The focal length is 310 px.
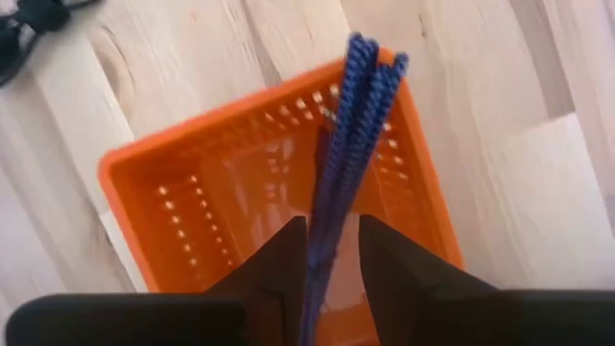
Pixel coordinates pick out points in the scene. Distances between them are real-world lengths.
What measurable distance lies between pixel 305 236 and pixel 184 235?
7.7 cm

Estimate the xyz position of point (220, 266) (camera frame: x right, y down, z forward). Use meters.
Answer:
(-0.044, 0.047, 0.160)

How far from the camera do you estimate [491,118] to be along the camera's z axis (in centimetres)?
16.6

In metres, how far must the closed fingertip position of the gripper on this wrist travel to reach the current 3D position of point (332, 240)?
0.009

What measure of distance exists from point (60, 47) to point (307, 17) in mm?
146

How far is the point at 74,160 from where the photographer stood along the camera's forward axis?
0.192 metres

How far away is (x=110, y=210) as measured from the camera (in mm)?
195

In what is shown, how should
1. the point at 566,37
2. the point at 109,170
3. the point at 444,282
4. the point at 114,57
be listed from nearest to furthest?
the point at 444,282 → the point at 109,170 → the point at 566,37 → the point at 114,57

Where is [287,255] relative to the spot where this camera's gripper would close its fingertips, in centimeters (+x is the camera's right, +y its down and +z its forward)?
(-1.5, 0.0, -3.6)

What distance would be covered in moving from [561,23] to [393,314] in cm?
17.5

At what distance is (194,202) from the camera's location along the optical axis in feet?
0.525

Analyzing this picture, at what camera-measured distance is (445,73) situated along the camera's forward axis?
16.5 cm

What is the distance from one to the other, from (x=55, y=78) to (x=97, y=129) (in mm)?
39

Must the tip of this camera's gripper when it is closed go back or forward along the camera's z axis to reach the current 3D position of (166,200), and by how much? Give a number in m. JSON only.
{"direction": "forward", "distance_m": 0.028}

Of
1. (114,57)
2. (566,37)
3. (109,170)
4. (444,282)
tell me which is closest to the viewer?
(444,282)

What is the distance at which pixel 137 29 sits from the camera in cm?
17.6

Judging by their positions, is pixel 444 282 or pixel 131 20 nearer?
pixel 444 282

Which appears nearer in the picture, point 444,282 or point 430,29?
point 444,282

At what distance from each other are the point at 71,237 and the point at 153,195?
119 millimetres

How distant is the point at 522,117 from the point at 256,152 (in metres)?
0.144

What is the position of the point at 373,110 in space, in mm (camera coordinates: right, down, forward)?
(19, -18, 89)

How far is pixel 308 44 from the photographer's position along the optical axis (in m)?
0.169

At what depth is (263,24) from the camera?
0.555 feet

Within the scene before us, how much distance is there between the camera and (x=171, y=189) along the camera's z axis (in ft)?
0.471

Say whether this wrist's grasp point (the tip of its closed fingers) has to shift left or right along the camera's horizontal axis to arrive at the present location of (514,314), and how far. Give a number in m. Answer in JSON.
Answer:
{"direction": "right", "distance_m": 0.016}

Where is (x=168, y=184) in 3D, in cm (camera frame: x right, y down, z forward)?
(-6.3, 0.4, 14.3)

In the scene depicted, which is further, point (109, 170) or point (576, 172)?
point (576, 172)
